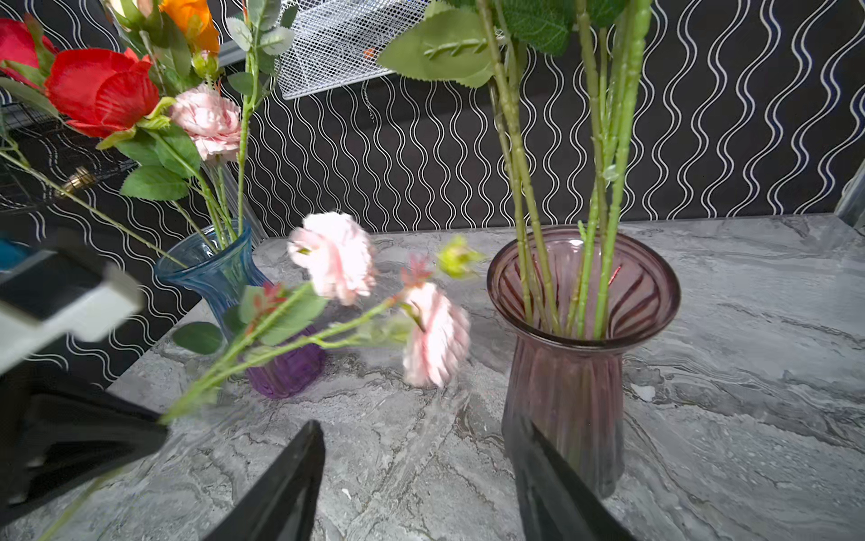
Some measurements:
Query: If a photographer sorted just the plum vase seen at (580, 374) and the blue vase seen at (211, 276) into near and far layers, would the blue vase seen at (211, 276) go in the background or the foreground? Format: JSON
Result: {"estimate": "the background"}
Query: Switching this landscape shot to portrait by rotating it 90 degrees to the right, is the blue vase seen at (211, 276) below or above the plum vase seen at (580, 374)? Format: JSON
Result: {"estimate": "above"}
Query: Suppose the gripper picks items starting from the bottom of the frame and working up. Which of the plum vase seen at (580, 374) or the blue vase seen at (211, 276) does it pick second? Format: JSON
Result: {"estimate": "the blue vase"}
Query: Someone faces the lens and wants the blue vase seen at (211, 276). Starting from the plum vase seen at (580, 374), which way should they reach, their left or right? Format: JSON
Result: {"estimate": "right"}
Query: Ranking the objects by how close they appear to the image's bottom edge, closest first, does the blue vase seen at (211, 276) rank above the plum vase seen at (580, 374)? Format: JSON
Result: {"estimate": "no"}
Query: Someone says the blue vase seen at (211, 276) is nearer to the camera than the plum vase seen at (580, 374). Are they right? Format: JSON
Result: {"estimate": "no"}
